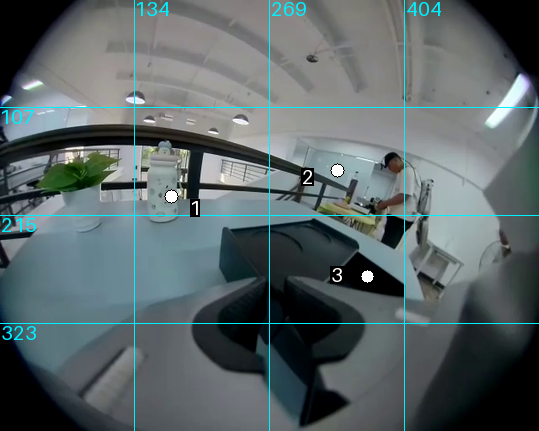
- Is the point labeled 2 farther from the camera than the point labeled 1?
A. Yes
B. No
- A
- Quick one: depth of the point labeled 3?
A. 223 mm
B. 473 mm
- A
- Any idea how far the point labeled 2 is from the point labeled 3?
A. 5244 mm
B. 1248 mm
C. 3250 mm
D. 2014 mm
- A
